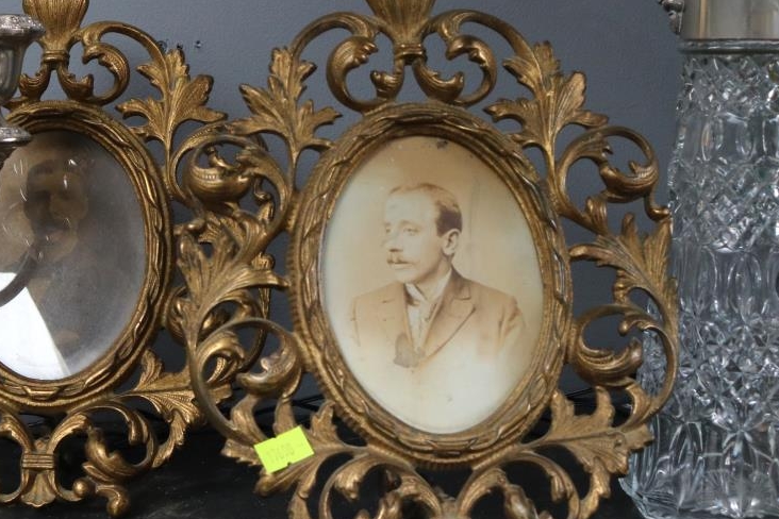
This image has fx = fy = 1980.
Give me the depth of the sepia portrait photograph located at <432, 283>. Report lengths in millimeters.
866 millimeters
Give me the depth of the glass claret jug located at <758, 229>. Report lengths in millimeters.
884 millimeters
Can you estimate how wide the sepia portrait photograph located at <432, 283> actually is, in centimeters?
9.5 centimeters
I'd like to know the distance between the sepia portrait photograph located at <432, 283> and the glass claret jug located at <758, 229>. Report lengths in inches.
5.9 inches
